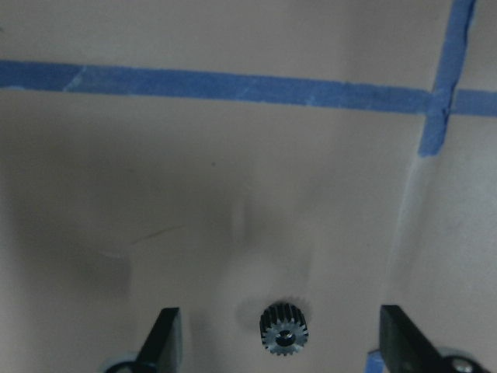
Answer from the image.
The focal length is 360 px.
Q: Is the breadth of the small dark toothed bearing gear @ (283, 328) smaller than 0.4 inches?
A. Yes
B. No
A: B. No
